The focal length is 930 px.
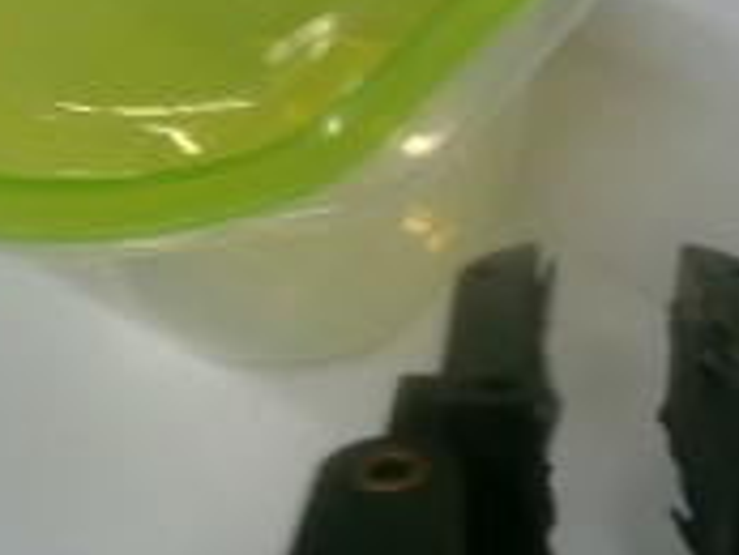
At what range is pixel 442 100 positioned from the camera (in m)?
0.096

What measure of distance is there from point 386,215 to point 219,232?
0.071 meters

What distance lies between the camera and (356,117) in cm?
9.3

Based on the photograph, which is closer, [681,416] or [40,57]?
[681,416]

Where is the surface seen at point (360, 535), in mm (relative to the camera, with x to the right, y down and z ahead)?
(0, 18, 66)

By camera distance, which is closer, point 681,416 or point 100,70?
point 681,416

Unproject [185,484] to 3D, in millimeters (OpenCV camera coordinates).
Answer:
(-27, 31, 146)

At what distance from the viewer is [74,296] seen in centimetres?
17.0

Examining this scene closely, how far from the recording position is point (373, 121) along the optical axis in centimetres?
9.3

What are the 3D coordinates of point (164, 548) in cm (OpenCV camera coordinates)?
(-2.9, 4.0, 14.1)

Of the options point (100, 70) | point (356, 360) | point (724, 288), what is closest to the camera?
point (724, 288)

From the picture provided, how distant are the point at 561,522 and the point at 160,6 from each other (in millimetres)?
88

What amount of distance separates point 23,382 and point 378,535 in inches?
4.41

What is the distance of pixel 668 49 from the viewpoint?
0.561 ft

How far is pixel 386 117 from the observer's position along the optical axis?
3.66 inches

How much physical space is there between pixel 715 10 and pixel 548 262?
0.218 ft

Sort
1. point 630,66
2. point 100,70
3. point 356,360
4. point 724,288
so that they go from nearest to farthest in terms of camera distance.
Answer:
point 724,288, point 100,70, point 356,360, point 630,66

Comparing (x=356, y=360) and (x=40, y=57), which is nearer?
(x=40, y=57)

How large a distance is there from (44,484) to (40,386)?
0.018m

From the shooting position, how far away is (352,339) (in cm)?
15.2

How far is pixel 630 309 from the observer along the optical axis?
5.65 inches

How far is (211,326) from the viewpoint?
0.160 metres

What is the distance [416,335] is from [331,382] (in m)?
0.015
